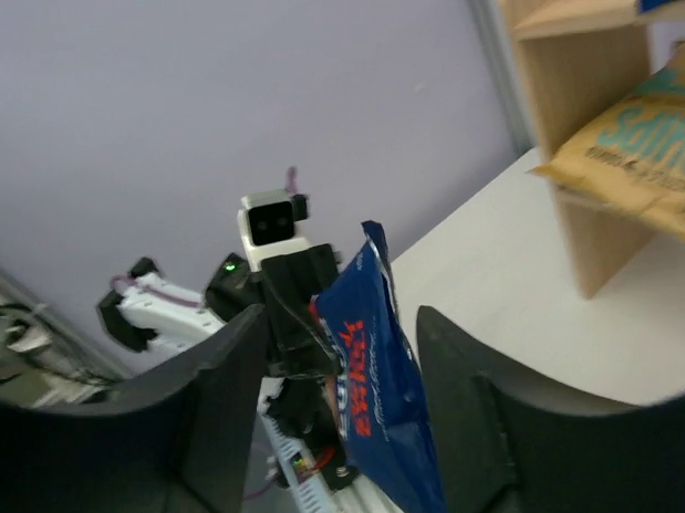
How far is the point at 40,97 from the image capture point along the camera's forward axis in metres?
0.644

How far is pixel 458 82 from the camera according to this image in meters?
0.943

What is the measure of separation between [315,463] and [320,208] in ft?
1.594

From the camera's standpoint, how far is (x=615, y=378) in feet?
1.814

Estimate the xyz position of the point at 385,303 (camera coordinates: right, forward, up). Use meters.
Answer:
(0.017, 0.172, -0.019)

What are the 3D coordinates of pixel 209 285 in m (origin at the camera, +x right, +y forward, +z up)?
(-0.129, 0.422, -0.029)

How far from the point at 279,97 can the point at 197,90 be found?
0.144 m

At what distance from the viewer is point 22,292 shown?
0.720m

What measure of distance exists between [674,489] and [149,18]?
2.662 ft

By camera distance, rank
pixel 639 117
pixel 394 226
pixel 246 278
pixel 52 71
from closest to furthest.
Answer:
1. pixel 246 278
2. pixel 639 117
3. pixel 52 71
4. pixel 394 226

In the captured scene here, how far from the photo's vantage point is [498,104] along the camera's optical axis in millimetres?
1010

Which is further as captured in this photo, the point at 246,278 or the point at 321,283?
the point at 246,278

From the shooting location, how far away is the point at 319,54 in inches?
31.31

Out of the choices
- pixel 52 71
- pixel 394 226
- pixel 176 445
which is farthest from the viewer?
pixel 394 226

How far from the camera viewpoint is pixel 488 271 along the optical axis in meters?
0.807

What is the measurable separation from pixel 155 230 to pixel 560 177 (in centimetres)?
65.5

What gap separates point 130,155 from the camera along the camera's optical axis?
72.0 centimetres

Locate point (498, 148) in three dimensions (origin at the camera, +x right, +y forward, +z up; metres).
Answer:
(0.383, 1.057, 0.264)

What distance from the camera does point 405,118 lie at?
3.015ft

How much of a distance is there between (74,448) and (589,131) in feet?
1.810

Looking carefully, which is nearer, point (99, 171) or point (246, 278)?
point (246, 278)

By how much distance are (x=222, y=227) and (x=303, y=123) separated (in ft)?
0.826
